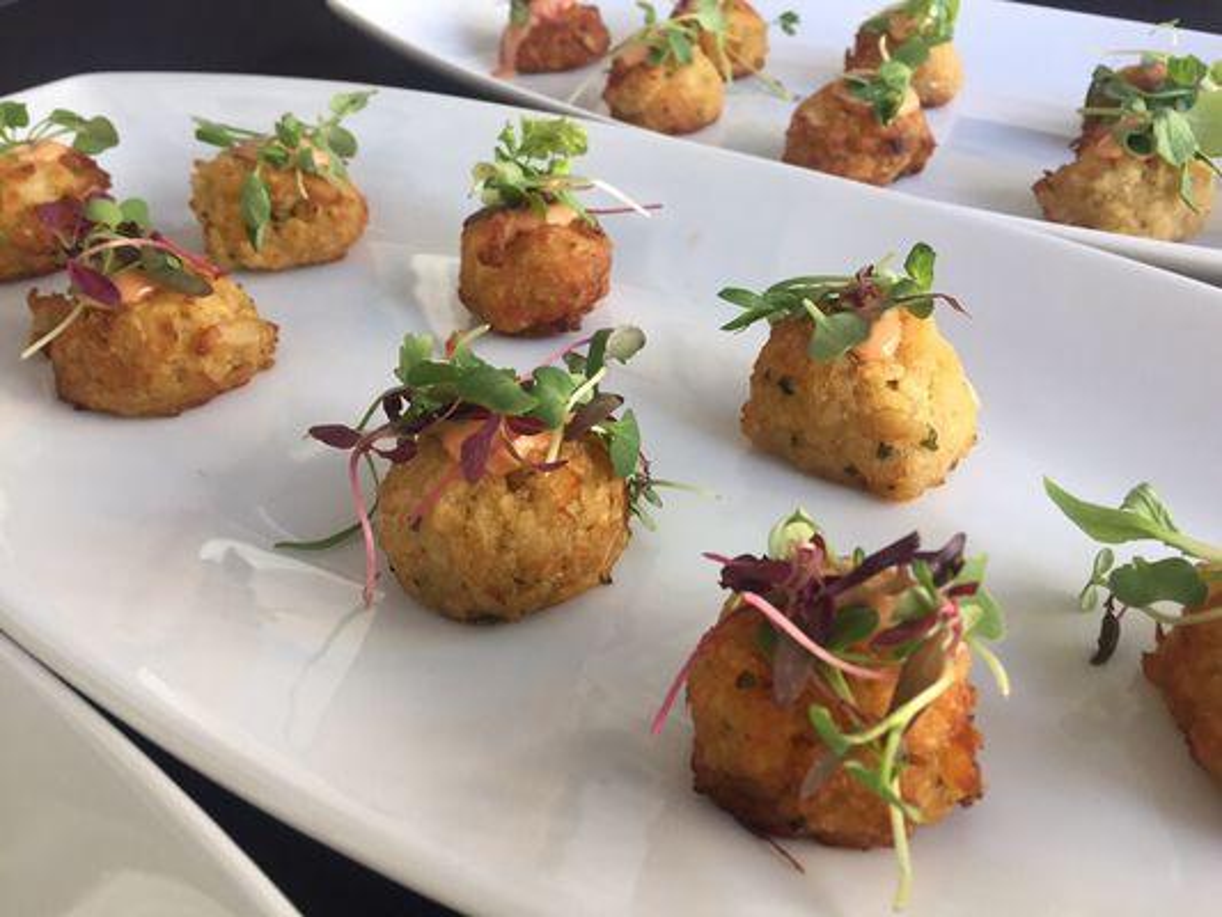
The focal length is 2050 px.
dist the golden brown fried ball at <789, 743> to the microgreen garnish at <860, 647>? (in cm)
1.6 cm

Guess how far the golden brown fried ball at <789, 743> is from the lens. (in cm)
27.3 cm

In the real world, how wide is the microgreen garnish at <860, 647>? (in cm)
4.9 cm

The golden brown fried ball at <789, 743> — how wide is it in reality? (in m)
0.040 m

